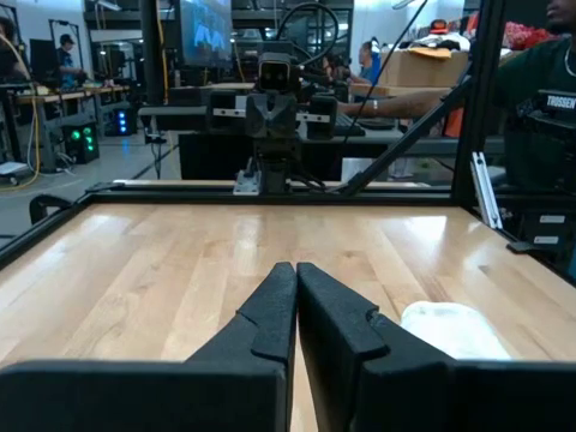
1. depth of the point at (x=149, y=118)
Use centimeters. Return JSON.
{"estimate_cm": 115.2}
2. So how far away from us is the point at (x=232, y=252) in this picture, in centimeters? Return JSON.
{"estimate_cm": 54.3}
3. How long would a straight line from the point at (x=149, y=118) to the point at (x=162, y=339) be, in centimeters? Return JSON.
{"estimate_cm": 94.4}
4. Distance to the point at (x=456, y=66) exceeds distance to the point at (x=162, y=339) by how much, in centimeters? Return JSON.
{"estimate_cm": 155.3}
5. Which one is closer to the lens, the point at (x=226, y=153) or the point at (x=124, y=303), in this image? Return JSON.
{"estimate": "point at (x=124, y=303)"}
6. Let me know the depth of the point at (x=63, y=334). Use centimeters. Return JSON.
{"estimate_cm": 35.8}
